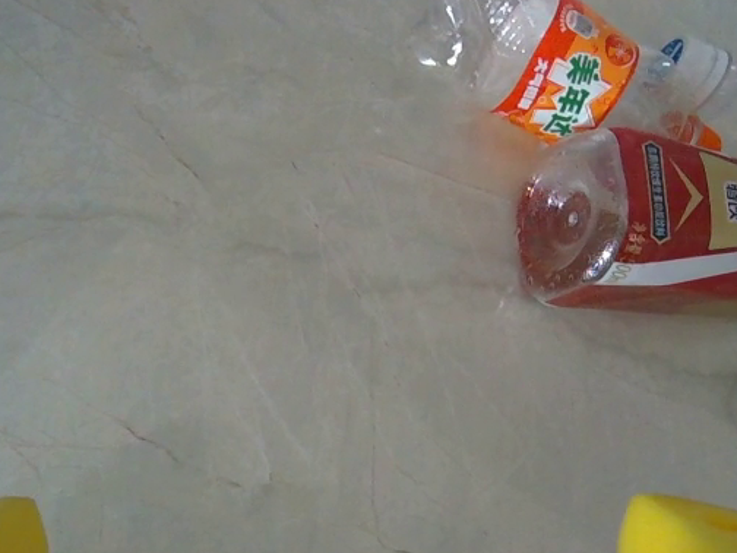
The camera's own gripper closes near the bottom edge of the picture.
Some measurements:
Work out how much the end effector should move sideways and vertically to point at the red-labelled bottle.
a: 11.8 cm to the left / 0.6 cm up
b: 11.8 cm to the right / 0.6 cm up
b

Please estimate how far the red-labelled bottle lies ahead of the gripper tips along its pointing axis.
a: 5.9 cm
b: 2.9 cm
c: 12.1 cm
c

